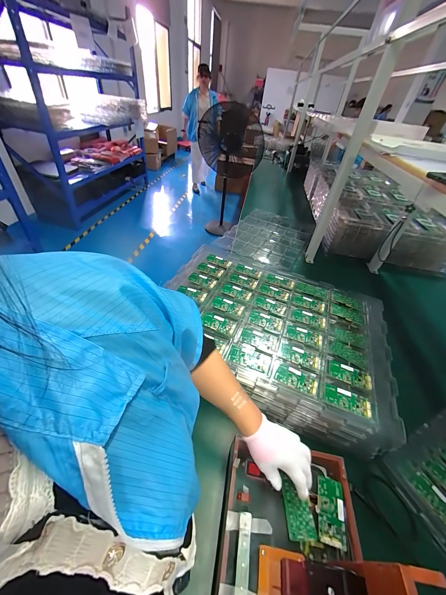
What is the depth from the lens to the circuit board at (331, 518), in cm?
42.3
